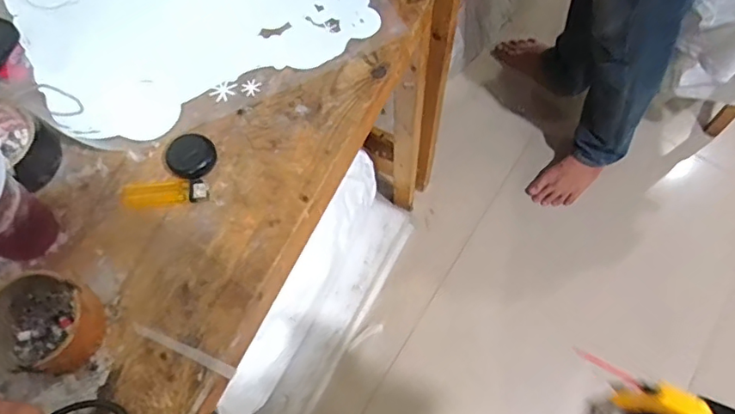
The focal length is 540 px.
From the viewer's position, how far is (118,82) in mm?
594

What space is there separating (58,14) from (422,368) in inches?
35.65

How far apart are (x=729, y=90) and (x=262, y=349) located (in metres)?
1.06

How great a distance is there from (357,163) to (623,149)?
0.59m

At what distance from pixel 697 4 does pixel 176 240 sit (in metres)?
0.92

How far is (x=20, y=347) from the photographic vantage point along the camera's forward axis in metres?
0.48

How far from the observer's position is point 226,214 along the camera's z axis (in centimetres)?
54.1

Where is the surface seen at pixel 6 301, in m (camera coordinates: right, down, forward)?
(-0.317, 0.085, 0.487)

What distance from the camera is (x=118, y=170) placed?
563 millimetres

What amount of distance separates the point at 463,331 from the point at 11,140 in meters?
0.88

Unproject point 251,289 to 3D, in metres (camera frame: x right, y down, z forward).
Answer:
(-0.108, 0.078, 0.504)

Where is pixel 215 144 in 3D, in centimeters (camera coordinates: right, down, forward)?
(-15.6, -6.3, 56.7)

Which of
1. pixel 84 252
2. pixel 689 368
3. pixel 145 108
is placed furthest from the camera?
pixel 689 368

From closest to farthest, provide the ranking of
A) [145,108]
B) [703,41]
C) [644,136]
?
[145,108]
[703,41]
[644,136]

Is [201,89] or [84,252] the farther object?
[201,89]

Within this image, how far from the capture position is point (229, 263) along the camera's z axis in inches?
20.51

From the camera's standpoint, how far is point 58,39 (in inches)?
23.77

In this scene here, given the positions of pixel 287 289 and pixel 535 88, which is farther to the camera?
pixel 535 88

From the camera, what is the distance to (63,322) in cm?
49.3

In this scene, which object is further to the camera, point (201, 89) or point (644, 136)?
point (644, 136)

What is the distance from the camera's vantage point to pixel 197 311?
504 millimetres

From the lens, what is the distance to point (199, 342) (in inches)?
19.33

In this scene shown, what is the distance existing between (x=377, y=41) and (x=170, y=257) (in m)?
0.32
